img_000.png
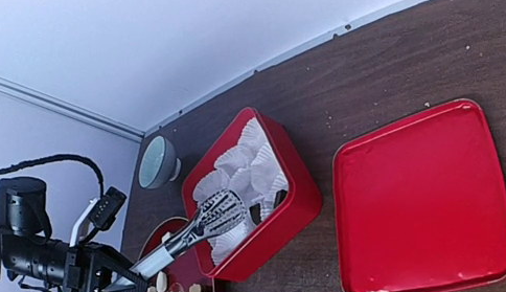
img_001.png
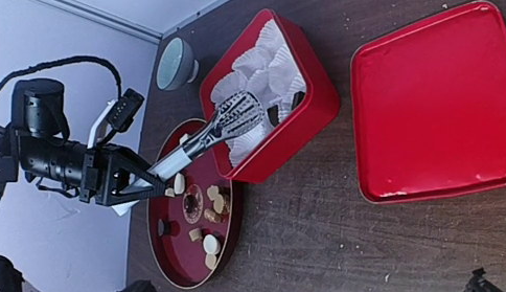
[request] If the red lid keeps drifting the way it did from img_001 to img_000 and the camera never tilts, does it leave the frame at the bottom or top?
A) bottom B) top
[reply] A) bottom
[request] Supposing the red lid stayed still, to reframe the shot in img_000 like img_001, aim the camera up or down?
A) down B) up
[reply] A) down
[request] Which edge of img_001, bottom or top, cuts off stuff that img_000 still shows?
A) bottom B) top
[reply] B) top
